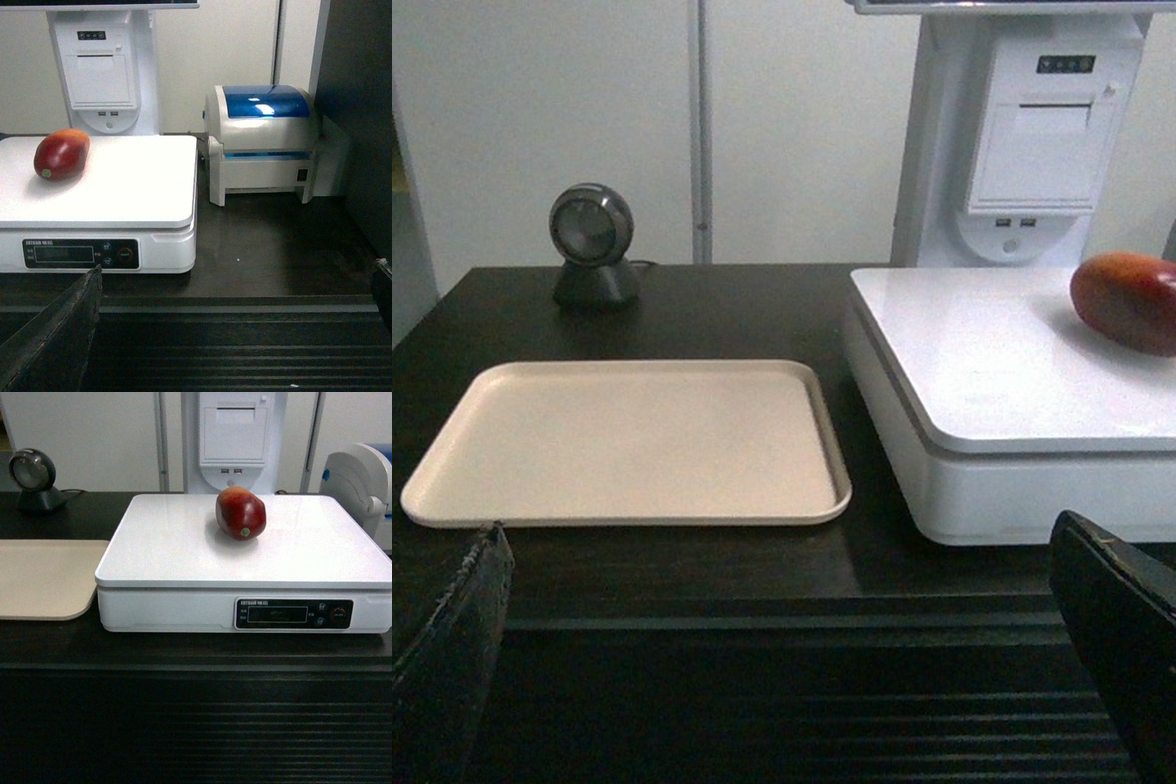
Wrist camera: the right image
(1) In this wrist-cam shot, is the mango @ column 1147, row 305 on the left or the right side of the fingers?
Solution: right
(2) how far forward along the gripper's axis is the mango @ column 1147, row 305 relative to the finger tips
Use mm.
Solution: 307
